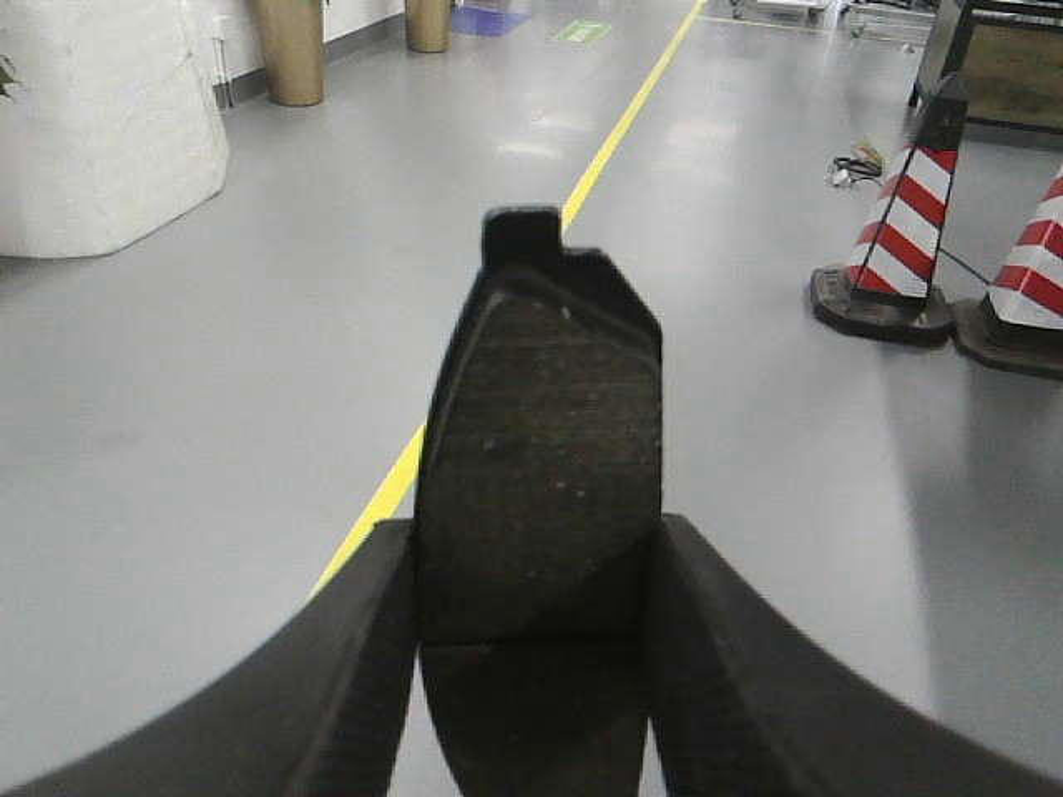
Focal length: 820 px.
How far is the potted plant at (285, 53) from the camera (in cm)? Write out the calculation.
True size ≈ 25.9 cm
Edge pixels: (263, 53), (323, 53)
Size in pixels = 323 − 263 = 60 px
Distance = focal length × true size / size in pixels = 820 × 25.9 / 60 = 354.0 cm
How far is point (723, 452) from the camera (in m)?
1.800
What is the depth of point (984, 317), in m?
2.309
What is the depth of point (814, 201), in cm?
313.6
